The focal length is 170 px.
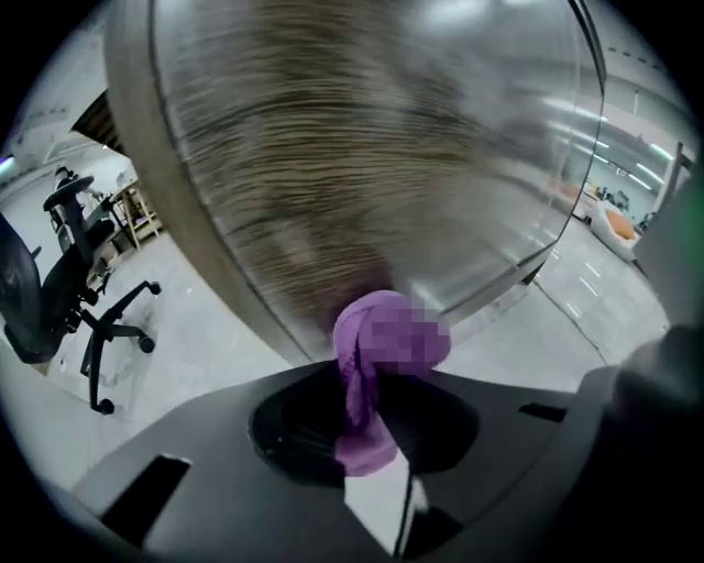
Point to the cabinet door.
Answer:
(363, 142)

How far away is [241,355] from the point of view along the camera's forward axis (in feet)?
1.22

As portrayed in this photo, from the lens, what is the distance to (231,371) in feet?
1.15

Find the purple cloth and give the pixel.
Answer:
[380, 348]

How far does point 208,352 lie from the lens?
370 millimetres
